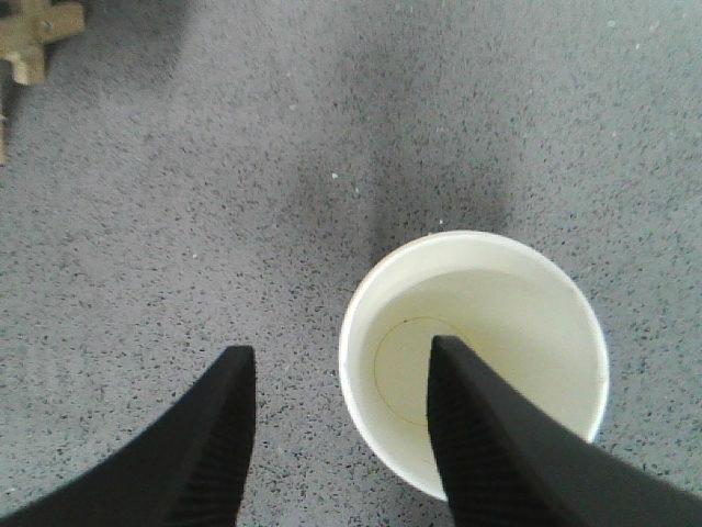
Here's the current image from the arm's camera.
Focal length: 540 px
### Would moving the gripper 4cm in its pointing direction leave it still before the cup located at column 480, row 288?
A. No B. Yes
B

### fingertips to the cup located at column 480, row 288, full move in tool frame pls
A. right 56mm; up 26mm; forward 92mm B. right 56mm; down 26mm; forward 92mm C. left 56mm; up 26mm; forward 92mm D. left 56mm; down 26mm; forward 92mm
B

